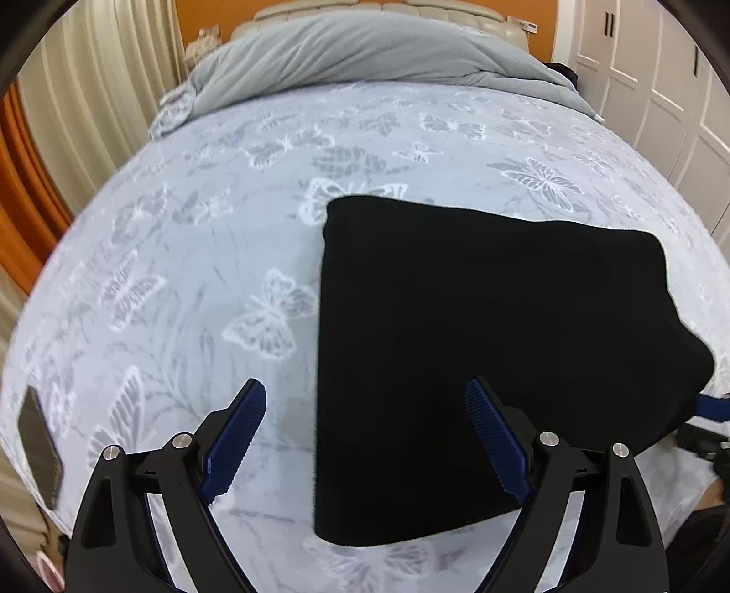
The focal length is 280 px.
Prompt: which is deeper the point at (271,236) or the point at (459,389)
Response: point at (271,236)

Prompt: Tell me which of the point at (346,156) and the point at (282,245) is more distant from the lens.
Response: point at (346,156)

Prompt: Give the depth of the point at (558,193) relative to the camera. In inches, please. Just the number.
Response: 11

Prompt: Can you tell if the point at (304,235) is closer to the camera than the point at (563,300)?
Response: no

